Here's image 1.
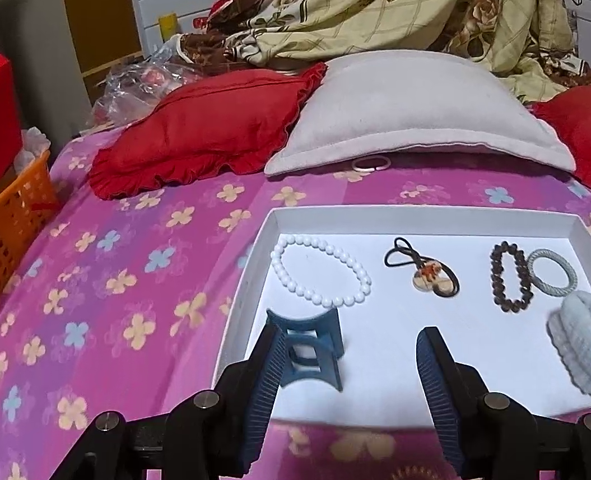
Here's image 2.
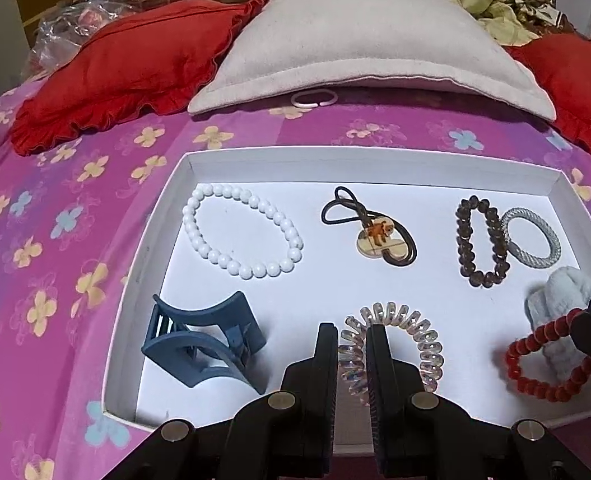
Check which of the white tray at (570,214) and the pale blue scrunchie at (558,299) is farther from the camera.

The white tray

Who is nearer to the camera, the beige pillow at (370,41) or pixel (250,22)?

The beige pillow at (370,41)

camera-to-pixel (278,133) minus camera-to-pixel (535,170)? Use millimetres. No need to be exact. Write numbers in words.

Ninety-one millimetres

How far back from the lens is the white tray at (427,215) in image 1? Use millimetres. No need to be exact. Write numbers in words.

Three hundred twenty-eight millimetres

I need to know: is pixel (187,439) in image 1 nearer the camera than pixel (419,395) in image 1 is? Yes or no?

Yes

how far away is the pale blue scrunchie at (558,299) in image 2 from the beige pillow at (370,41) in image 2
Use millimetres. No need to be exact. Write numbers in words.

Three hundred seven millimetres

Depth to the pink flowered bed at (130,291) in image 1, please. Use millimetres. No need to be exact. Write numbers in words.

Three hundred forty-nine millimetres

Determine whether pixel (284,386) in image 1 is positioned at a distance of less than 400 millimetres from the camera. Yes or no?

Yes

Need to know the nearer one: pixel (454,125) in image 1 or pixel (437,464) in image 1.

Pixel (437,464) in image 1

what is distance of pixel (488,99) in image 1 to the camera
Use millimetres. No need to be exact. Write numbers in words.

Three hundred eighty-nine millimetres

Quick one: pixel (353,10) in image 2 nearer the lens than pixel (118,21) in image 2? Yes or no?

Yes

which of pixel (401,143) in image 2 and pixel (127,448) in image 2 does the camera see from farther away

Pixel (401,143) in image 2

